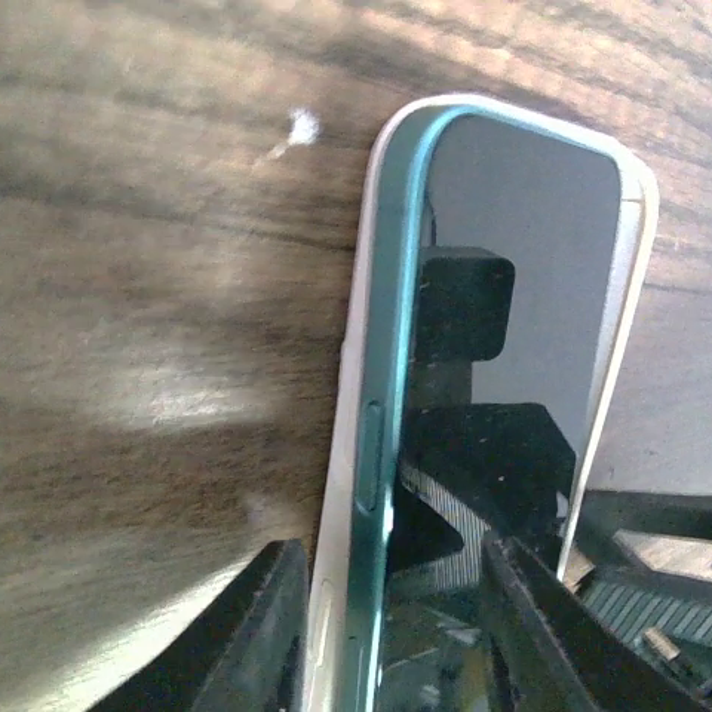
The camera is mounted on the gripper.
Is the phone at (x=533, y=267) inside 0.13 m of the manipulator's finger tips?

Yes.

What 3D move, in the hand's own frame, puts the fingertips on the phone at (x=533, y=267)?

Right 0.026 m, up 0.042 m, forward 0.034 m.

